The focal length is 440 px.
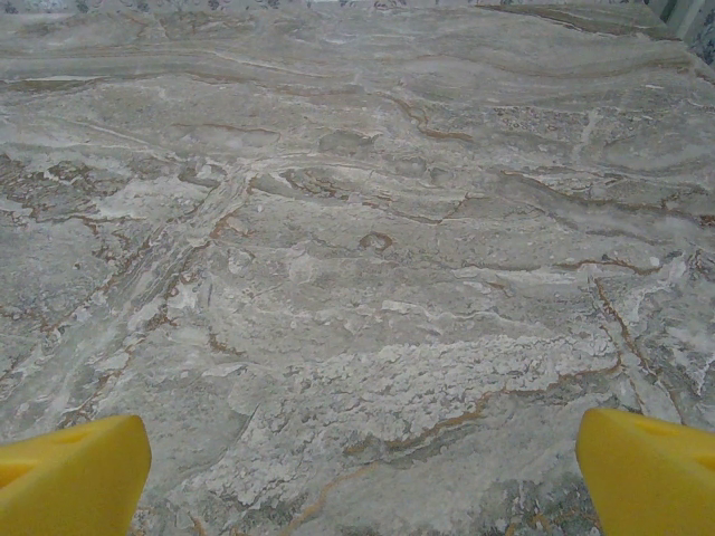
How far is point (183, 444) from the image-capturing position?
0.482ft

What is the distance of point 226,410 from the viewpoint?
0.505 ft

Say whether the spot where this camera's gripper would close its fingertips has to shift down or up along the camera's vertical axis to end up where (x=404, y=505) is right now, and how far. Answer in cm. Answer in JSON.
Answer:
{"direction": "down", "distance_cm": 3.8}

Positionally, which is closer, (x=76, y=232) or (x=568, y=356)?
(x=568, y=356)

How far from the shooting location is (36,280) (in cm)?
19.1

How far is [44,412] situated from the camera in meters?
0.155

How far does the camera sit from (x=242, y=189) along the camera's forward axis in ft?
0.743

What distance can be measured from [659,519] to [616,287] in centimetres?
13.3

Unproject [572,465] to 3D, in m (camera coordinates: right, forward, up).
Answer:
(0.070, 0.141, -0.064)

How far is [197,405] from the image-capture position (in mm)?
155

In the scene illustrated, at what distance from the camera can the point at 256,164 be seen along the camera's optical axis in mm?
239

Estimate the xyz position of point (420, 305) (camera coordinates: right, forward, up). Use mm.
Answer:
(25, 180, -15)

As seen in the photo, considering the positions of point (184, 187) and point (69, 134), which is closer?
point (184, 187)

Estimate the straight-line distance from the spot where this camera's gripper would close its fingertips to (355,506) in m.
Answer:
0.056

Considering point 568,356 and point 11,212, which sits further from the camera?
point 11,212

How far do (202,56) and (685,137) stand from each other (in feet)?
1.050

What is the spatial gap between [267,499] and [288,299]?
76 mm

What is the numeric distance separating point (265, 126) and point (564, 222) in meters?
0.175

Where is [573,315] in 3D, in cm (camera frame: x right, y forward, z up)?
(8.7, 17.6, -1.9)

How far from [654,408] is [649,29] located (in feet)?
1.047

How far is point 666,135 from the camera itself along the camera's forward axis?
24.9cm

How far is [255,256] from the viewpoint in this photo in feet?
0.650

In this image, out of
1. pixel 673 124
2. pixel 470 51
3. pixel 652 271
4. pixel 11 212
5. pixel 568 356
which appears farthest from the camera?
pixel 470 51

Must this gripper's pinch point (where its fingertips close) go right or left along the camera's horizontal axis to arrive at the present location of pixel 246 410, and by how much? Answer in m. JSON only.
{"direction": "left", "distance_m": 0.041}

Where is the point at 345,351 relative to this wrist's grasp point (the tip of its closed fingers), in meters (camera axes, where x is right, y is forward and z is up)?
(-0.006, 0.075, 0.004)

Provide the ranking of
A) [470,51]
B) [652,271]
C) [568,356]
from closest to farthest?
[568,356]
[652,271]
[470,51]

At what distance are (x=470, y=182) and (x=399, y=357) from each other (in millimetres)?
108
